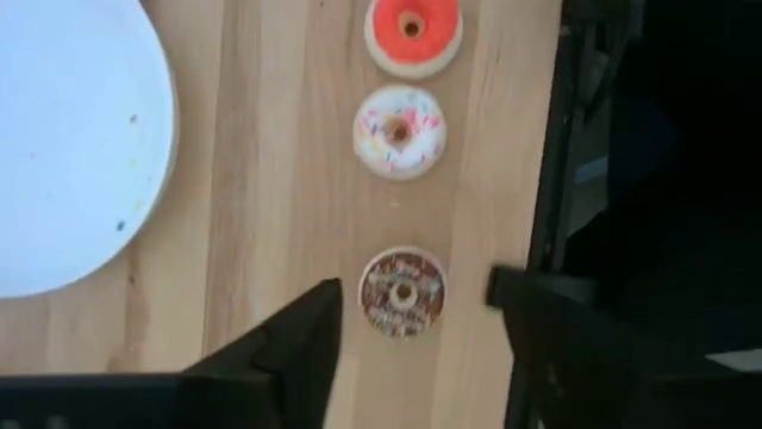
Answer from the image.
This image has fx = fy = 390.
The left/right displacement of the white plate @ (72, 142) relative to the tool tip is 18 centimetres to the left.
The z-distance from the camera to the tiny blue-sprinkled donut @ (399, 131) is 21 centimetres.
The separation between the fingertips and the tiny brown donut @ (403, 292) measures 11 centimetres.
The lateral and vertical move bringing the gripper in line with the tiny blue-sprinkled donut @ (399, 131) is 0 centimetres to the left and 3 centimetres up.
Projected onto the approach axis, the distance from the fingertips to the white plate @ (72, 142) comes to 12 centimetres.
